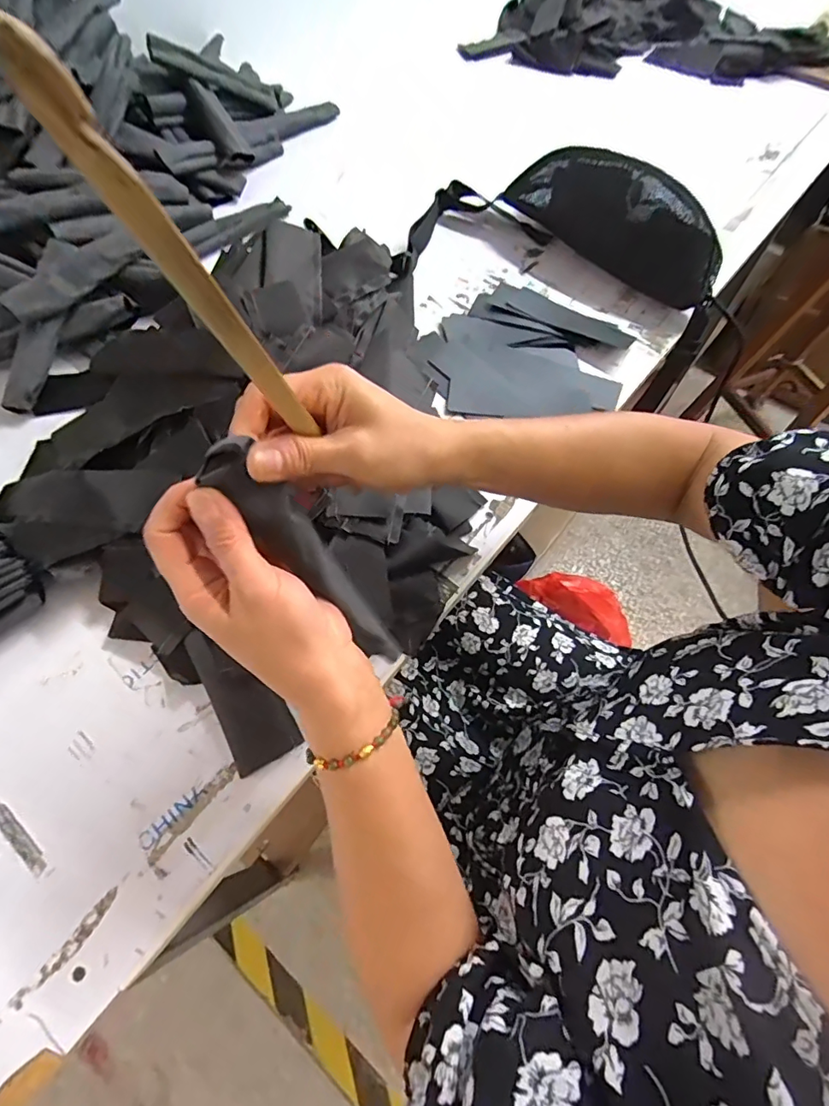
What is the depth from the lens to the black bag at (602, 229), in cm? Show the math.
Edges: (520, 174), (709, 295)
True size parallel to the image plane ≈ 27.1 cm
Size in pixels = √((709 − 520)² + (295 − 174)²) = 224 px
Focal length ≈ 510 px
Distance = focal length × true size ÷ size in pixels = 510 × 27.1 ÷ 224 = 61.7 cm
